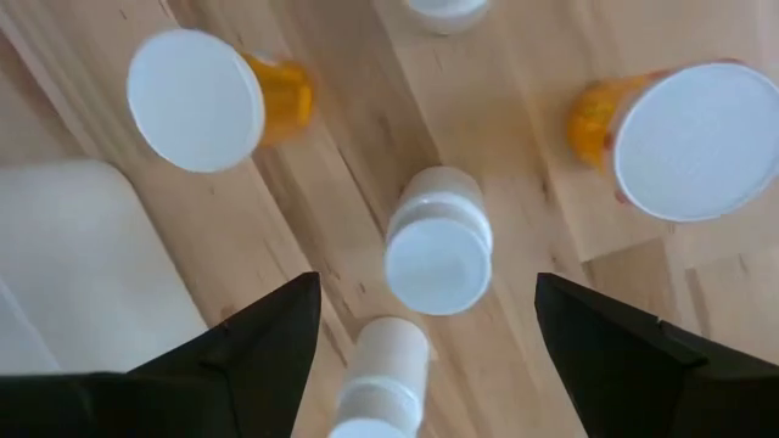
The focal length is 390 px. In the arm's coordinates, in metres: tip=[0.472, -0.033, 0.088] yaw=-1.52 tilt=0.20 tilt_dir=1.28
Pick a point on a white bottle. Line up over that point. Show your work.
White bottle: pixel (438, 245)
Spot straight below the gripper: (439, 259)
Error right in the image ≈ 0.000 m
Error up in the image ≈ 0.005 m
Image right, in the arm's axes = (cos(yaw), sin(yaw)) = (cos(-1.52), sin(-1.52)) = (0.051, -0.999)
Image up, in the arm's axes = (-sin(yaw), cos(yaw)) = (0.999, 0.051)
Move = error right × image right + error up × image up = 0.000 × (0.051, -0.999) + 0.005 × (0.999, 0.051) = (0.005, 0.000) m
Goal = tip + move = (0.472, -0.033) + (0.005, 0.000) = (0.477, -0.033) m
Length of the move = √(0.005² + 0.000²) = 0.005 m
Lined up to begin with (within 0.02 m)? 0.005 < 0.02, so yes
